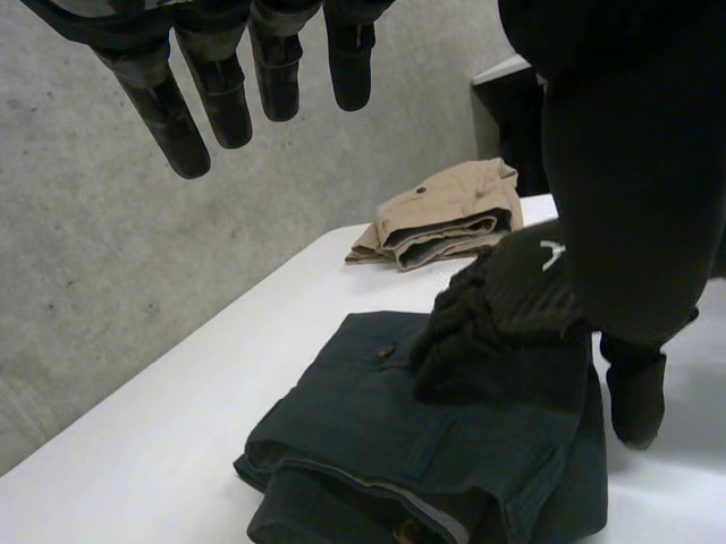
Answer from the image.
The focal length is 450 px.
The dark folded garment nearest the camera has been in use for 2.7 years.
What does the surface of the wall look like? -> It has a mottled, speckled surface with small dark pits, like bare concrete.
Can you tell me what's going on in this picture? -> Black robotic or gloved hands are reaching over a white table, one of them on a dark folded garment, with a tan folded garment further back by a grey wall.
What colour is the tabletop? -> White
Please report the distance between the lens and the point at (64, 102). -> 62.1 centimeters.
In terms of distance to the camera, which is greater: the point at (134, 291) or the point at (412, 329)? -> The point at (134, 291).
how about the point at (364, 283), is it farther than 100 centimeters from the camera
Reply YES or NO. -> NO.
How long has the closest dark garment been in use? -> 2.7 years
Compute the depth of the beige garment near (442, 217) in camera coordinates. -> 61.7 centimeters.
